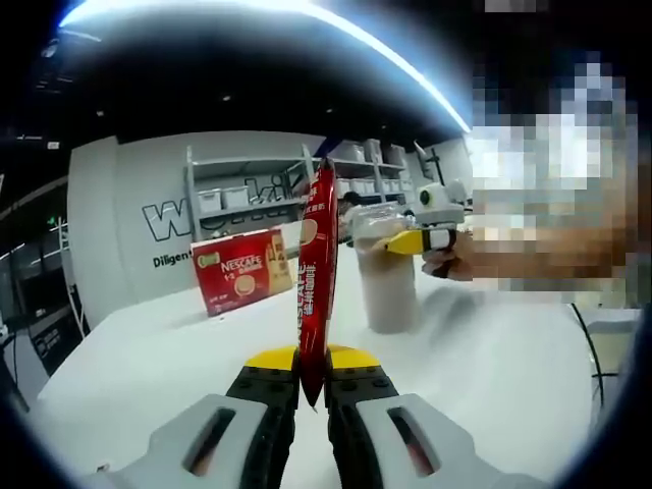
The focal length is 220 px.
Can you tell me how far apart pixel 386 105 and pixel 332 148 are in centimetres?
134.9

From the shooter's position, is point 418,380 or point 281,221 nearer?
point 418,380

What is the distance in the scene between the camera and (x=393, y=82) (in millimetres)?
2237

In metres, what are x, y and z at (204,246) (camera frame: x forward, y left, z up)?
(0.445, 0.261, 0.000)

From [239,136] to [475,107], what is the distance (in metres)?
4.271

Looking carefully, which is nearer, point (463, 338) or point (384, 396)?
point (384, 396)

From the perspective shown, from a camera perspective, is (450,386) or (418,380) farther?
(418,380)

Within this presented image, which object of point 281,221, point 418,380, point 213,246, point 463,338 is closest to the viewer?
point 418,380

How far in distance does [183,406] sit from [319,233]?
9.50 inches

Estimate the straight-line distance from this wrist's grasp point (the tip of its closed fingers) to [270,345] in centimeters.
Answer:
20.1

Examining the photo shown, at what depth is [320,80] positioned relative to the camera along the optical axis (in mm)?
2111

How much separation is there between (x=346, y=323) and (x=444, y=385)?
7.63 inches

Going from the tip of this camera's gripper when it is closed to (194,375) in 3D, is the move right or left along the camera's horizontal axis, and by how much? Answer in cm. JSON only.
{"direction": "left", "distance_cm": 16.5}

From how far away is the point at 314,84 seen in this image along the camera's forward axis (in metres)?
2.150

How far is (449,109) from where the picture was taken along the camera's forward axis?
2755 mm

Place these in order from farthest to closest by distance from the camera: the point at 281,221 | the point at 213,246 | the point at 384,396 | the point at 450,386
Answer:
1. the point at 281,221
2. the point at 213,246
3. the point at 450,386
4. the point at 384,396

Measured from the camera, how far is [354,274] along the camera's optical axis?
1.973ft

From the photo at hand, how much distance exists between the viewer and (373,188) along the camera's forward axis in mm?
3525

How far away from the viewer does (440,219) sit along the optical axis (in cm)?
31.3

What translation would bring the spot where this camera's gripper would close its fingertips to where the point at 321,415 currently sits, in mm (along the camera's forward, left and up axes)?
(18, -6, -95)

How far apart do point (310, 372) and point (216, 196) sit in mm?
2255

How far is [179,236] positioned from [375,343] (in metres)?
2.626

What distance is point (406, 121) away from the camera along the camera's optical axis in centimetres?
351.0

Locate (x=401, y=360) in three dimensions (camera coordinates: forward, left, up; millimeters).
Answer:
(193, -90, -122)

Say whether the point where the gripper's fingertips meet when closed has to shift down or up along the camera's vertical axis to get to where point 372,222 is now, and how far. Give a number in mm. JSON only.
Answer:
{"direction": "up", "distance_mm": 82}

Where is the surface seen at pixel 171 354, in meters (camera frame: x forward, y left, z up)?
(0.274, 0.255, -0.189)

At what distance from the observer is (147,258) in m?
1.924
